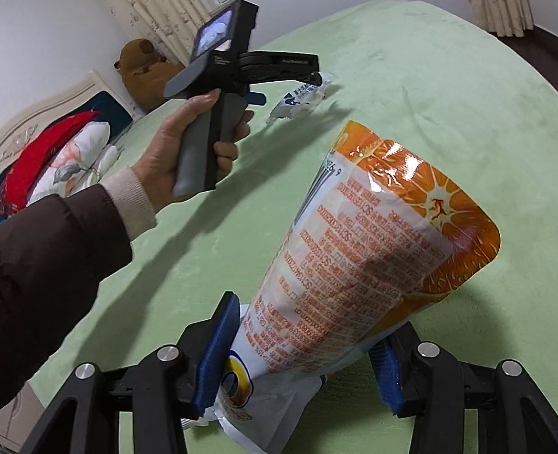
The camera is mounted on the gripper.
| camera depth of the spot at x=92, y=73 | 170 centimetres. |
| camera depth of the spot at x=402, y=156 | 6 centimetres. |
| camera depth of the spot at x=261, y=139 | 37 centimetres. |
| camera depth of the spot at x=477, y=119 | 18 centimetres. |
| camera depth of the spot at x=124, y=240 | 23 centimetres. |
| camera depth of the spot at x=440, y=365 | 7 centimetres. |
